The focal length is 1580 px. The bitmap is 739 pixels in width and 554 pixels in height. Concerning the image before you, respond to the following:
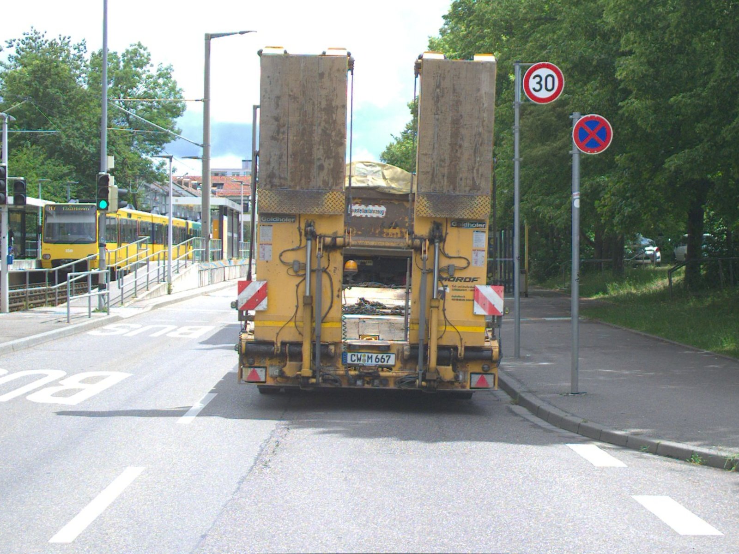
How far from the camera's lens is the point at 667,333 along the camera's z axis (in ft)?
93.6

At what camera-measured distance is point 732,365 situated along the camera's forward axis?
21.4m

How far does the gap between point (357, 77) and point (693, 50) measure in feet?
22.0

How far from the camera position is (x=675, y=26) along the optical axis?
1793 cm

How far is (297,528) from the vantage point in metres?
8.95

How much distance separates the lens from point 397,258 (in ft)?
83.7

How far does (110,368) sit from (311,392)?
6.18m

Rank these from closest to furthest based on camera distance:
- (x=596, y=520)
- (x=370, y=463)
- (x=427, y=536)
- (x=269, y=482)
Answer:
(x=427, y=536) → (x=596, y=520) → (x=269, y=482) → (x=370, y=463)

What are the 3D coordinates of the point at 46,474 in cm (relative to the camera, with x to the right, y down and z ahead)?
(-221, 135, 1086)

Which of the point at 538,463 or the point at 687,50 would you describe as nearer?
the point at 538,463

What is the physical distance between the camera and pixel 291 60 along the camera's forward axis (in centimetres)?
1415

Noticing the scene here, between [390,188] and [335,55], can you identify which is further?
[390,188]

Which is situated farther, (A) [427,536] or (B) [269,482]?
(B) [269,482]

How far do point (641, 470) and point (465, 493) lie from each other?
1.94m

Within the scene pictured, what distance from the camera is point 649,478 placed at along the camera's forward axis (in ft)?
37.6

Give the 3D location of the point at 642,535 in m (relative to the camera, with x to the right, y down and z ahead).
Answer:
(1.54, 1.45, 8.94)

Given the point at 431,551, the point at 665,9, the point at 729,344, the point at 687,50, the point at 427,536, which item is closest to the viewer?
the point at 431,551

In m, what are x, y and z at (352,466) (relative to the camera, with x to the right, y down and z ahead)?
(-0.13, 1.40, 11.77)

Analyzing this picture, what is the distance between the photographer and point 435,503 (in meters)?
10.1

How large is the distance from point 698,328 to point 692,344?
97.7 inches

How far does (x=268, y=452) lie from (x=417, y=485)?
6.77 ft

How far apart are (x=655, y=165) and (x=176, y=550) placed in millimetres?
22216

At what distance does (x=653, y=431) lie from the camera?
1381 cm
